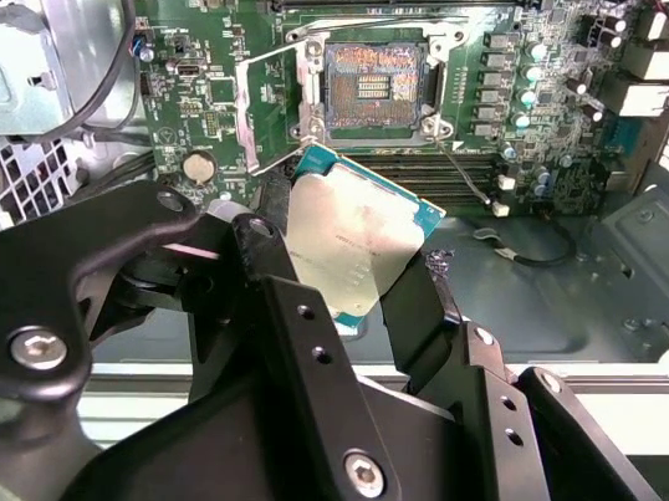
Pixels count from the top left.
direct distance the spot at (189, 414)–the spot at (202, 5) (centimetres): 27
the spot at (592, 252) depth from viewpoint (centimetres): 31
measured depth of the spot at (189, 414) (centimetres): 7
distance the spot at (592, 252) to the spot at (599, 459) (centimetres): 24
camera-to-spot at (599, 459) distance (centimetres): 9
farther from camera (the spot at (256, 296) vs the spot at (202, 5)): spot at (202, 5)
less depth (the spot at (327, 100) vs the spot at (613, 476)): spot at (613, 476)
